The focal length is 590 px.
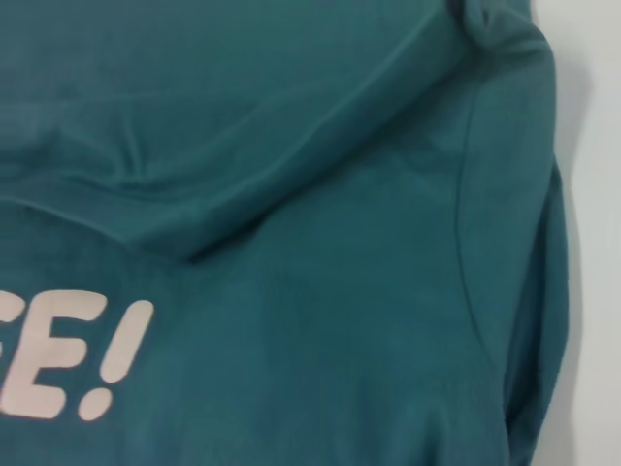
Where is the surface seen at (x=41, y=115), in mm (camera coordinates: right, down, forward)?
(-146, -63, 314)

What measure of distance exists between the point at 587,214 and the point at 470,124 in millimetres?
59

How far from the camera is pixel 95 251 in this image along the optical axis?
26.2 cm

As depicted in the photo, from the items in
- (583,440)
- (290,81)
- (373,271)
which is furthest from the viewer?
(290,81)

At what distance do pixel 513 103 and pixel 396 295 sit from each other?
99mm

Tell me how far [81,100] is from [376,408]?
0.737 ft

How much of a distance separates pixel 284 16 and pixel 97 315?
17.9 centimetres

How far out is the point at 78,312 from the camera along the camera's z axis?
248 mm

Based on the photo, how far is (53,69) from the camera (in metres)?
0.332

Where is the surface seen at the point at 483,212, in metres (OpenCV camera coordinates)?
(0.065, -0.009, 0.231)

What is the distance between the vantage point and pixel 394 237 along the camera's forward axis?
23.4 centimetres

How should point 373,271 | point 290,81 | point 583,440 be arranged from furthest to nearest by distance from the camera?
point 290,81
point 373,271
point 583,440

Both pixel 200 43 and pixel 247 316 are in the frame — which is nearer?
pixel 247 316

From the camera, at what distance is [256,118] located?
0.281m

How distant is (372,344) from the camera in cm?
21.2

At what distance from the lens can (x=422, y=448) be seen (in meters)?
0.191

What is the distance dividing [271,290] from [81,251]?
0.305ft

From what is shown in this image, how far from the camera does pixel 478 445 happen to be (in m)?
0.190

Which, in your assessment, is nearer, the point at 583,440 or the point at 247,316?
the point at 583,440

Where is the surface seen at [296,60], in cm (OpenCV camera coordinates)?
(-1.0, -8.7, 29.4)

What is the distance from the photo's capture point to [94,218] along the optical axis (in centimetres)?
27.1

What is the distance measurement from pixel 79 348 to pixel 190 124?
0.116m

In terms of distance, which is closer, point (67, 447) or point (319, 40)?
point (67, 447)
